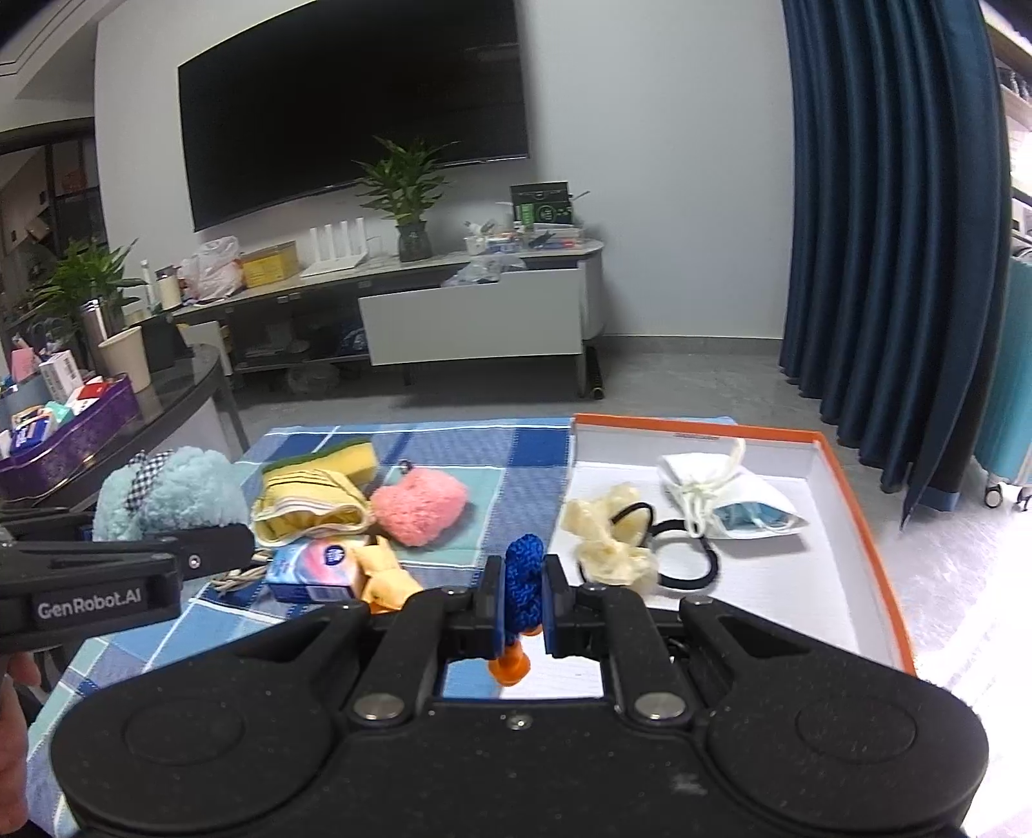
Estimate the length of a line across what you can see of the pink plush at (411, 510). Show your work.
True size ~ 6.8 cm
Edge pixels: (389, 536), (445, 471)
Apparent size = sqrt((445 - 389)**2 + (536 - 471)**2) = 86 px
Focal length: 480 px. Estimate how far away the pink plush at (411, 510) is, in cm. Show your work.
Depth = focal length * true size / apparent size = 480 * 6.8 / 86 = 38.0 cm
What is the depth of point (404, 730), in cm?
5.1
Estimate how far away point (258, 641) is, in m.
0.07
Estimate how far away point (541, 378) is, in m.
1.59
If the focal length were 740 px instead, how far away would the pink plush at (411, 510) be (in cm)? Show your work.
Depth = focal length * true size / apparent size = 740 * 6.8 / 86 = 58.5 cm
